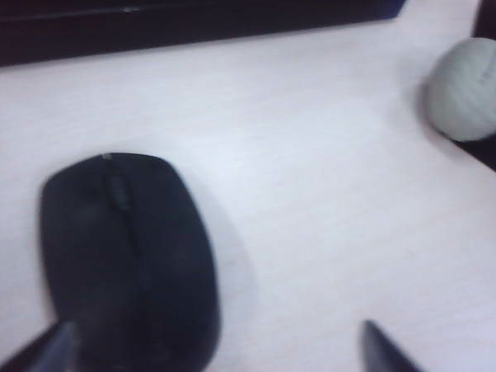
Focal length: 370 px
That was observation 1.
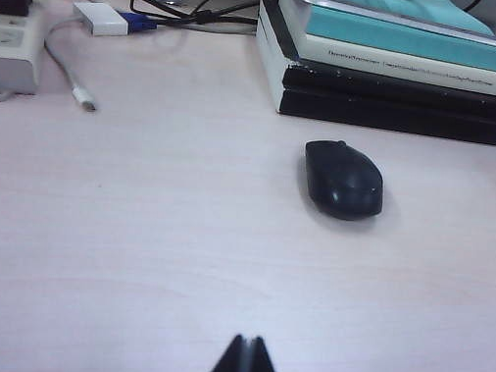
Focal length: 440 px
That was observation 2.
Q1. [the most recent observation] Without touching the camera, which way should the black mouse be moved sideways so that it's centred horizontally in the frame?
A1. left

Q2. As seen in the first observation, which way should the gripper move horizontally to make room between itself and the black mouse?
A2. right

